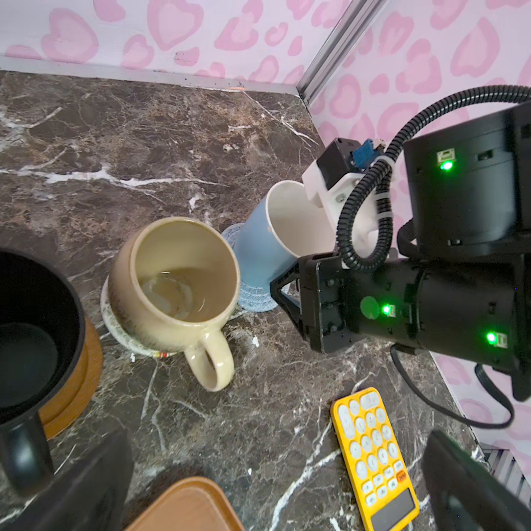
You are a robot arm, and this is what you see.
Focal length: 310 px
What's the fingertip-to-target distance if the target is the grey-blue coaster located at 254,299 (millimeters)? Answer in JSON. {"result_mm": 265}
